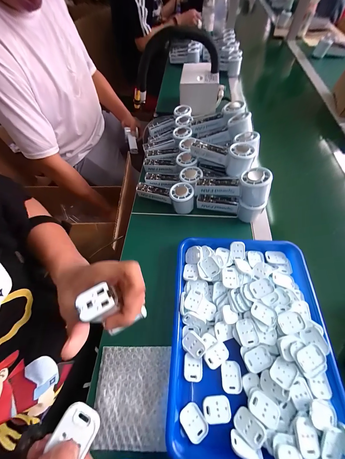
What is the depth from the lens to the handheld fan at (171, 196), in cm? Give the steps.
Edges: (137, 194), (194, 194)
Physical size across the line of sight ≈ 14.3 cm
Size in pixels = 194 - 137 = 57 px
Focal length ≈ 180 px
Depth = focal length · physical size / size in pixels = 180 · 14.3 / 57 = 45.2 cm
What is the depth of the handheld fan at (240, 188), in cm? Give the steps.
Edges: (195, 182), (269, 197)
Physical size across the line of sight ≈ 16.3 cm
Size in pixels = √((269 - 195)² + (197 - 182)²) = 76 px
Depth = focal length · physical size / size in pixels = 180 · 16.3 / 76 = 38.6 cm
